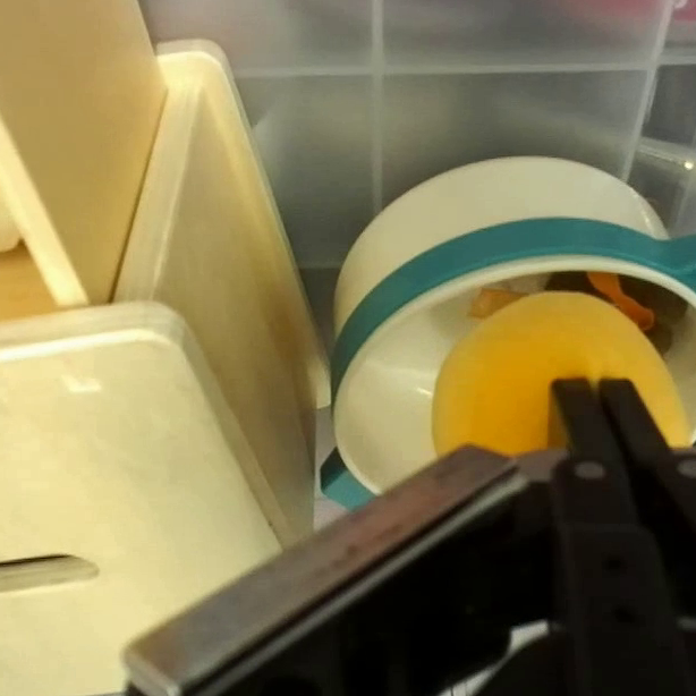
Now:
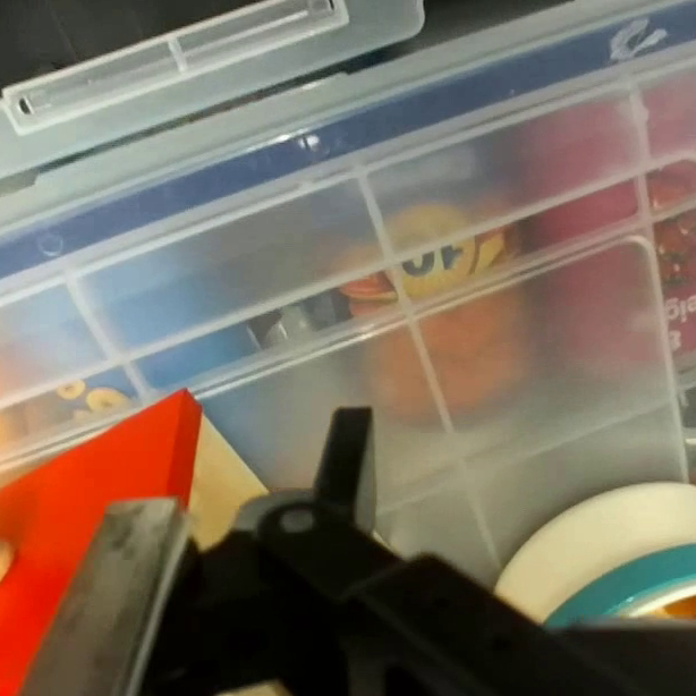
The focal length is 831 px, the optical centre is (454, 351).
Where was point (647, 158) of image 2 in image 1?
out of view
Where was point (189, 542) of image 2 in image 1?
on the gripper
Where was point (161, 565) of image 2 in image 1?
on the gripper
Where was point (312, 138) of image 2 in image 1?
out of view
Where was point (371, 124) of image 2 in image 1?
out of view
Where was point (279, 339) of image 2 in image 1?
out of view
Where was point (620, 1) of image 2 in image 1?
out of view
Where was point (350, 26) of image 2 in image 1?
out of view
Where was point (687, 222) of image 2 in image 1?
out of view
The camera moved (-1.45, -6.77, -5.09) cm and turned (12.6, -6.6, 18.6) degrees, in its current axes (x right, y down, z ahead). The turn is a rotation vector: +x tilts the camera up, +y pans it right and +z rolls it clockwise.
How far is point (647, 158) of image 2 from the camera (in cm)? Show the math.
Match in image 1: out of view, so can't triangulate
Depth by eye ≈ 25.8 cm
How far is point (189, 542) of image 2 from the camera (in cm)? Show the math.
Match in image 1: it moves with the camera, so can't triangulate
Depth by eye ≈ 11.0 cm
